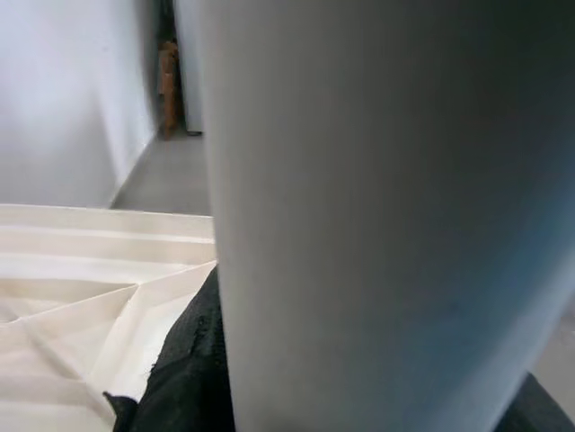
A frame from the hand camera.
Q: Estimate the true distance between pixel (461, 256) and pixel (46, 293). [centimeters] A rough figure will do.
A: 43 centimeters
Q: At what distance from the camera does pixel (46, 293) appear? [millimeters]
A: 374 millimeters, roughly.
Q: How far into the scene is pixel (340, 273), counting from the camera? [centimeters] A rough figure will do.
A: I'd estimate 6 centimeters.
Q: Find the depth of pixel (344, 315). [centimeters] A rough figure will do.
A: I'd say 6 centimeters.
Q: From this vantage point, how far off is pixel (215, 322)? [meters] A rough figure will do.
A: Looks like 0.07 meters.
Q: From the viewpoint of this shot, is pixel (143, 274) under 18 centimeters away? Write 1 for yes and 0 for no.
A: 0
